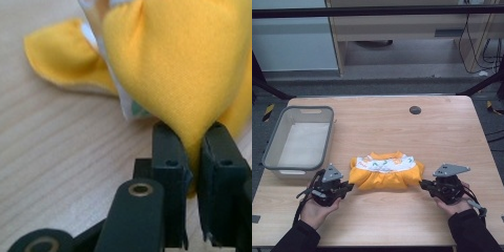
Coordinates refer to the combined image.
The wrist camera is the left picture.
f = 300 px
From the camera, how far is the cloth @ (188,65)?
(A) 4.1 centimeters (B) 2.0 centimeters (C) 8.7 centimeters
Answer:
C
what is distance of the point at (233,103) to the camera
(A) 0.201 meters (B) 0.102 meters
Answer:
B
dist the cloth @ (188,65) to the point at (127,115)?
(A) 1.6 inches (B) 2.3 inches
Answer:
B
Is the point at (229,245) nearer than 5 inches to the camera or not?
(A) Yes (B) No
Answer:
A
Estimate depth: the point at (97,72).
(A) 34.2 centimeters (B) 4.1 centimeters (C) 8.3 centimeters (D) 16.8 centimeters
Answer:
D
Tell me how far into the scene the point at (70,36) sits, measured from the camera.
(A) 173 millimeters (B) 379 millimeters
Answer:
A
